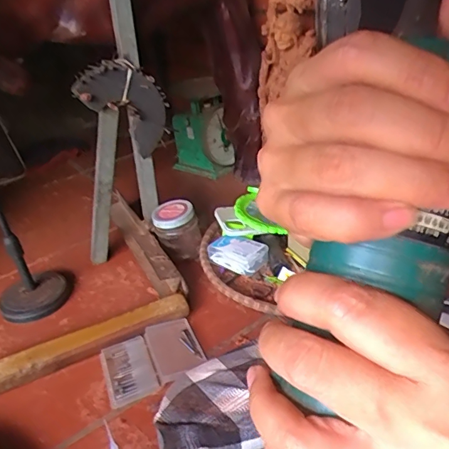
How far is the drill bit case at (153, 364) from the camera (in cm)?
59.4
